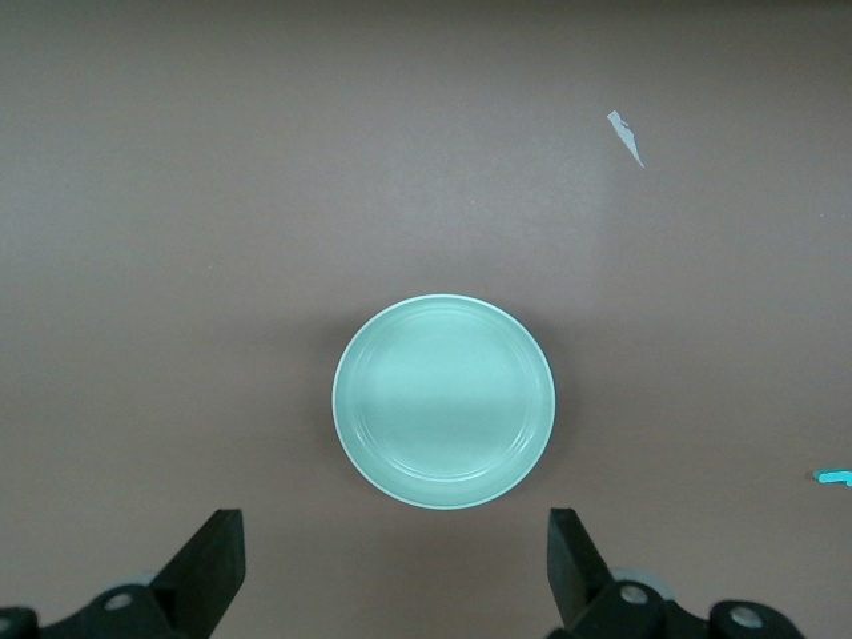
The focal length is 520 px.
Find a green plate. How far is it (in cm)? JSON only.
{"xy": [445, 396], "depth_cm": 48.3}
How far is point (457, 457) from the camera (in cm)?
48.7
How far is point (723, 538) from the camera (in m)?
0.49
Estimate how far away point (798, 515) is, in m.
0.48
